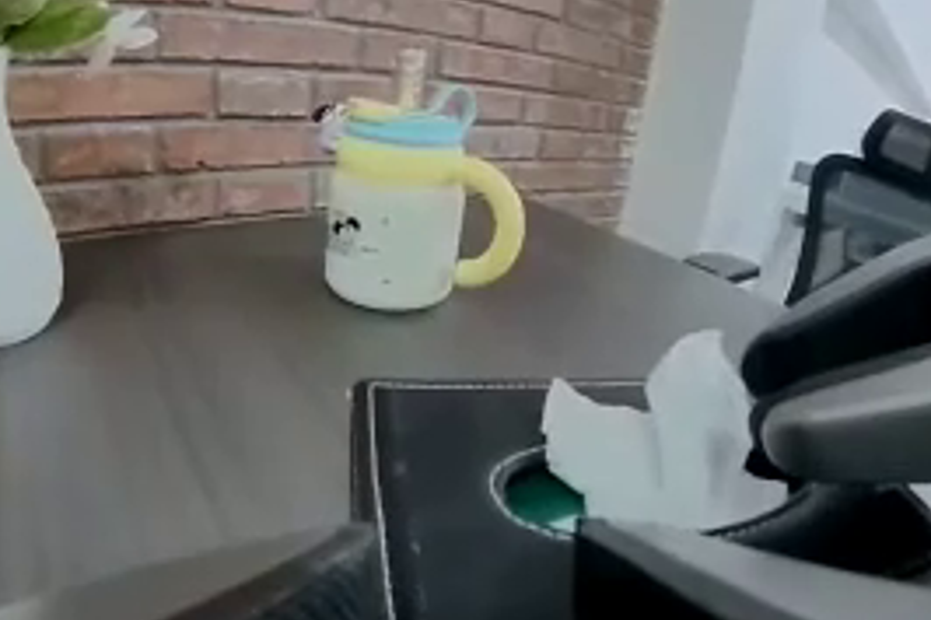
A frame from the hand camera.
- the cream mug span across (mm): 154
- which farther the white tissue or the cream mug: cream mug
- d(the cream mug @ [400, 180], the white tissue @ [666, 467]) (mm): 309
